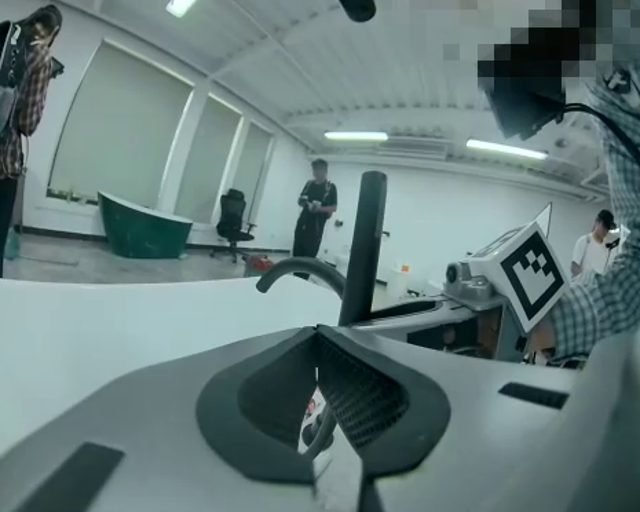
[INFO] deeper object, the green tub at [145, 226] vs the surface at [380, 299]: surface at [380, 299]
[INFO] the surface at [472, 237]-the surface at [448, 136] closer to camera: surface at [448, 136]
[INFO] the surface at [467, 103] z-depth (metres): 2.05
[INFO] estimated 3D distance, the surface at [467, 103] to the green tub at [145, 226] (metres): 4.46
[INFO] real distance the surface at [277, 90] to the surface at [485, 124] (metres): 3.25
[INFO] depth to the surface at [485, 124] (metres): 2.09
